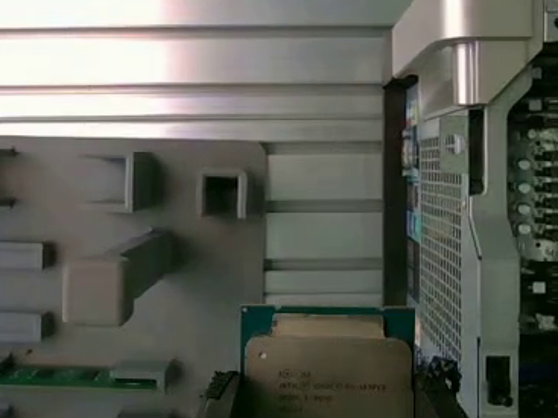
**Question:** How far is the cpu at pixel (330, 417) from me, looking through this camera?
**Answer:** It's 156 mm away.

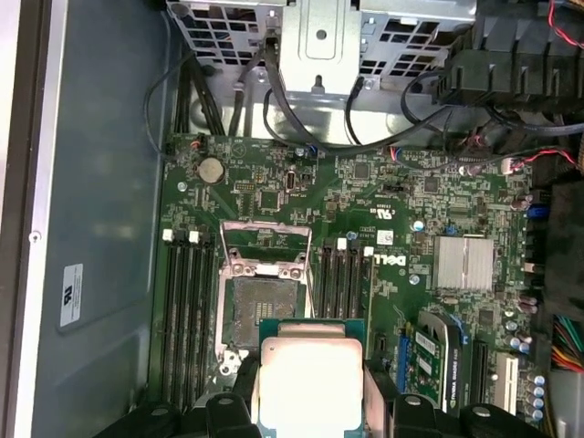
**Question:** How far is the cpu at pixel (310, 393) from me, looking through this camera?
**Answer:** It's 149 mm away.

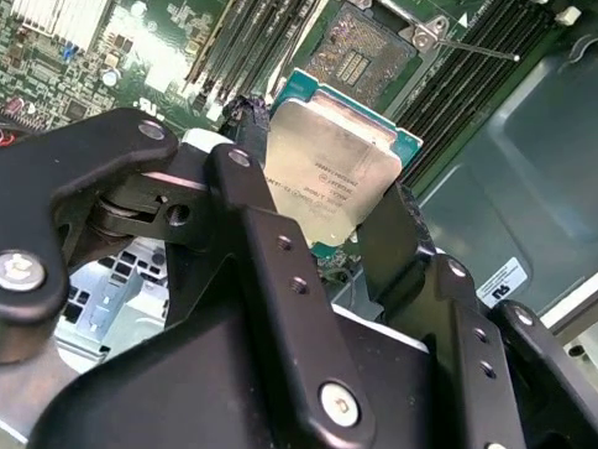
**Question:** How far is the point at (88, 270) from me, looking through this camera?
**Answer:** It's 337 mm away.

